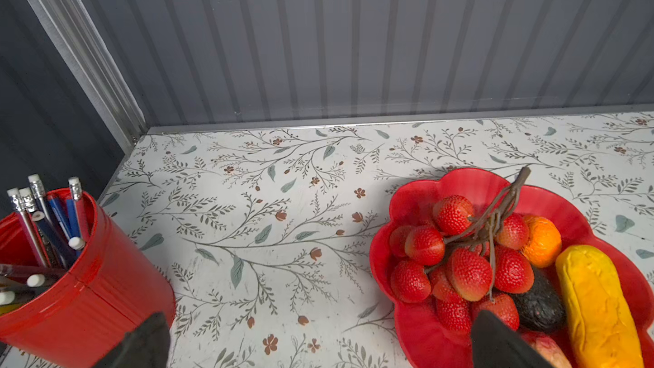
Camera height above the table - 0.35m
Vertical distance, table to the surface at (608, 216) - 0.00m
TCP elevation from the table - 0.25m
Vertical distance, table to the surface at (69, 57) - 0.14m
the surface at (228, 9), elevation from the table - 0.18m
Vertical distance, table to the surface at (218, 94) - 0.04m
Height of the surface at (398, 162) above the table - 0.00m
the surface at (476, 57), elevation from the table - 0.09m
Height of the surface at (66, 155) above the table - 0.05m
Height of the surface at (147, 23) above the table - 0.17m
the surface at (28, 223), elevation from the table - 0.14m
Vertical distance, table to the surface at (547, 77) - 0.04m
